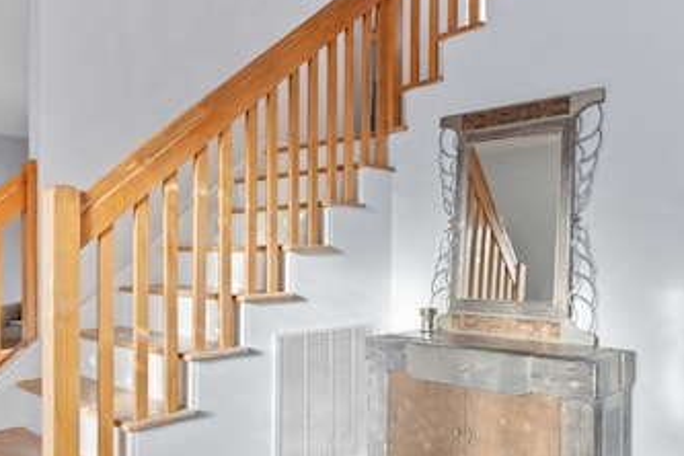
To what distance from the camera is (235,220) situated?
10.1 feet

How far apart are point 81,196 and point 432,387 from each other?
146cm

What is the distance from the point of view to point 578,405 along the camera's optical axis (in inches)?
76.7

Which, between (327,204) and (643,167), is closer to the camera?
(643,167)

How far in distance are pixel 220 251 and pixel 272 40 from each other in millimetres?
1901

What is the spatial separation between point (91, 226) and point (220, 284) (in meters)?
0.54

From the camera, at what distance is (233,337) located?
2348mm

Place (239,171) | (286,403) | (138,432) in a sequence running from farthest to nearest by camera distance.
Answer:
(239,171) → (286,403) → (138,432)

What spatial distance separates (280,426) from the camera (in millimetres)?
2444

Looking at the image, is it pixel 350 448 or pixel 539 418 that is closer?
pixel 539 418

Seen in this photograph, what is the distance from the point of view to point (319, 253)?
266 centimetres

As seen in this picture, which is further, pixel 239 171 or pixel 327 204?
pixel 239 171

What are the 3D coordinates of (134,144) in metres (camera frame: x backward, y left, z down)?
(-3.06, 1.02, -0.41)

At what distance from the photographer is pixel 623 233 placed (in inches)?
89.1

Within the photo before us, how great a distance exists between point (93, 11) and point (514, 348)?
2442 millimetres

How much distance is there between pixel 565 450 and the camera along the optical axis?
196cm

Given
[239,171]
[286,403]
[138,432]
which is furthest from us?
[239,171]

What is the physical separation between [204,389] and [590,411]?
1363mm

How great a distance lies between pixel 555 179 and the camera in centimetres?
244

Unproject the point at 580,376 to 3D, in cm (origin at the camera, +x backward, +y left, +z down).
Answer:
(-195, -81, 50)

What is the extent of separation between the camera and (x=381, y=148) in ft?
10.1

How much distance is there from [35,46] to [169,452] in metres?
1.88

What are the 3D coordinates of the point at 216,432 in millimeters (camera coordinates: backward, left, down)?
(-2239, 461, 764)
